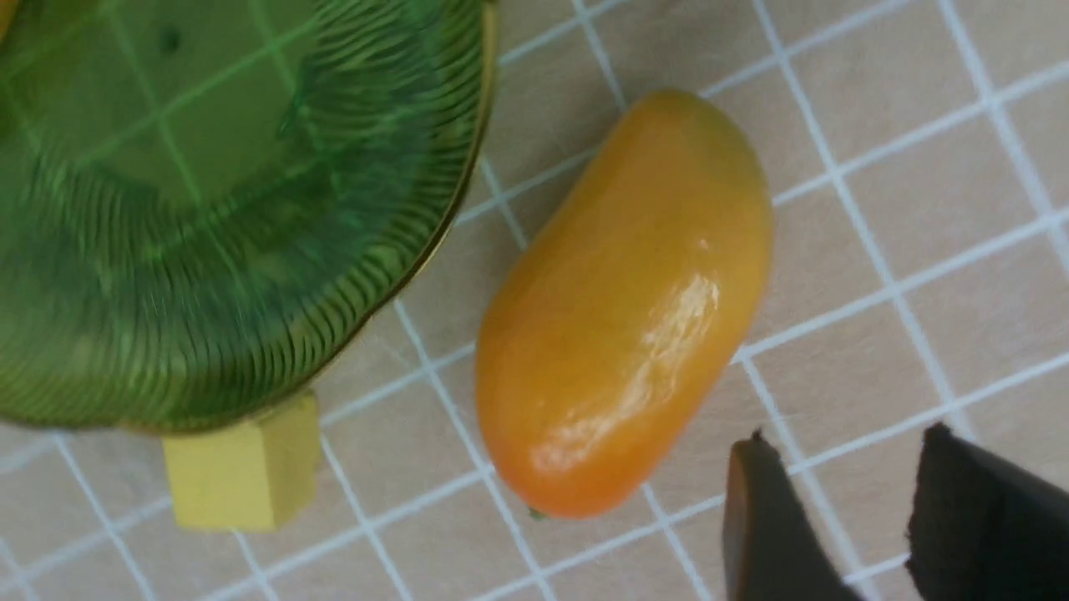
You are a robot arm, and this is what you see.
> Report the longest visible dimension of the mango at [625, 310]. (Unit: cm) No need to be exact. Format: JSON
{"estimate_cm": 11}
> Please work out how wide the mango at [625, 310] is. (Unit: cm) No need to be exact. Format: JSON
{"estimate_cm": 6}
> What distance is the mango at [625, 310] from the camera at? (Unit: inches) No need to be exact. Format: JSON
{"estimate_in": 8}
